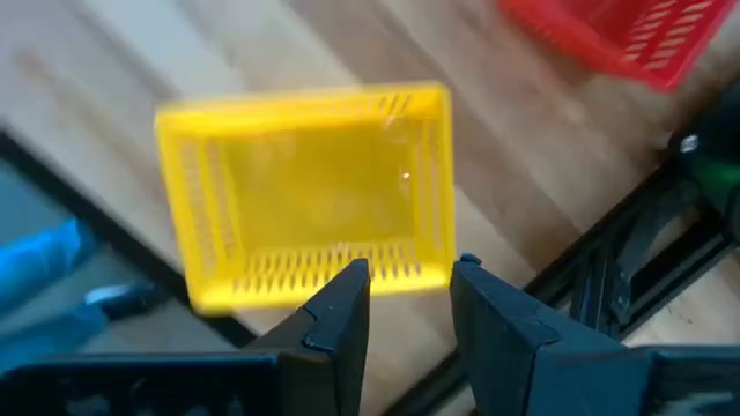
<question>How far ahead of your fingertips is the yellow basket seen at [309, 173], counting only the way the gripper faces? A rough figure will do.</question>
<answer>0.15 metres.</answer>
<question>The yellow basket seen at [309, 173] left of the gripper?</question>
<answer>Yes.</answer>
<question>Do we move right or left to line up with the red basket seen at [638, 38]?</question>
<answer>Right.</answer>
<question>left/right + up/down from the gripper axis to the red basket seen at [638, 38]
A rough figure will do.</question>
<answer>0.16 metres right; 0.07 metres up.</answer>
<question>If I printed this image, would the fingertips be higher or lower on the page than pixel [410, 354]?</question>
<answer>Higher.</answer>
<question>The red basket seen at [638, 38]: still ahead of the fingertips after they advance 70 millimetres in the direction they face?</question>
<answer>Yes.</answer>
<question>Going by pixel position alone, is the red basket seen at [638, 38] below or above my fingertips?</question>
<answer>Above.</answer>
